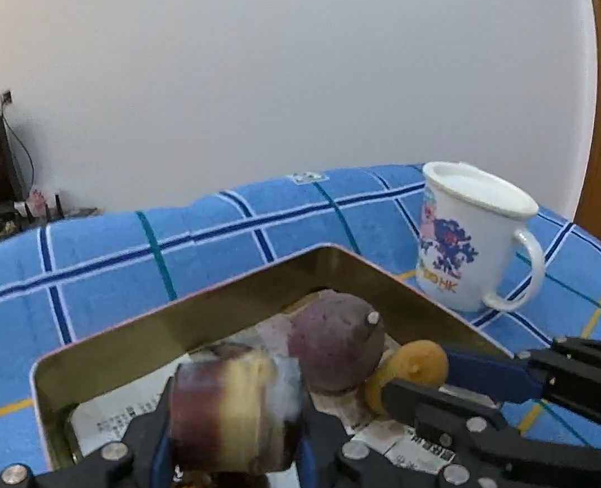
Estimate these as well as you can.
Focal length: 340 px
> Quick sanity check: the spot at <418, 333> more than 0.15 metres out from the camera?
yes
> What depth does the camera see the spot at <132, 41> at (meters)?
0.991
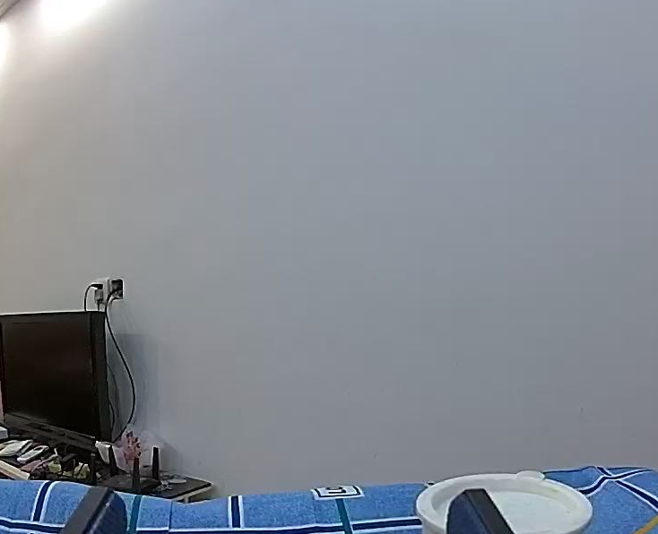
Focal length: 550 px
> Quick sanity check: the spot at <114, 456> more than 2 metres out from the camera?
no
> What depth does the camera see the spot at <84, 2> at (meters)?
2.201
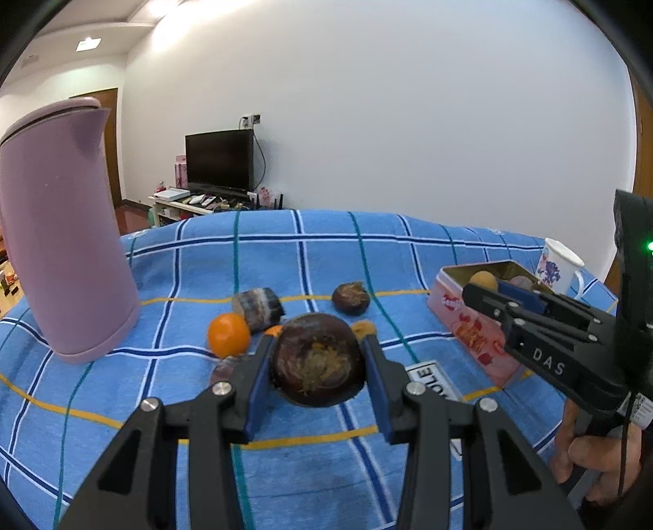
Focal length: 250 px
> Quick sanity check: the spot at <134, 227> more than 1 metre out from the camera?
yes
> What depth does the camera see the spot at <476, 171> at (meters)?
1.000
